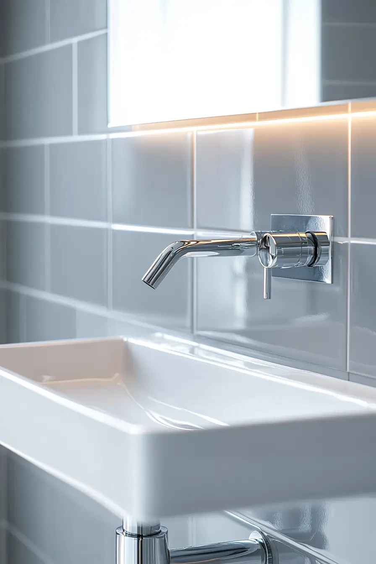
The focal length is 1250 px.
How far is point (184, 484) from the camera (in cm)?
125.5
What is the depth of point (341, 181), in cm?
149.1
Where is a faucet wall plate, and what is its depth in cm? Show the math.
Position in the image: (304, 227)
Opposite edges: (297, 215), (313, 281)
Size in pixels = √((313 − 297)² + (281 − 215)²) = 68 px
True size ≈ 8.4 cm
Depth = focal length × true size ÷ size in pixels = 1250 × 8.4 ÷ 68 = 154.4 cm
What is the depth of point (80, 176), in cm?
214.6
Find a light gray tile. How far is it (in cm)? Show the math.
Position in the image: (275, 317)
Opposite edges: (197, 290), (345, 326)
Size in pixels = √((345 − 197)² + (326 − 290)²) = 152 px
True size ≈ 19.7 cm
Depth = focal length × true size ÷ size in pixels = 1250 × 19.7 ÷ 152 = 162.0 cm
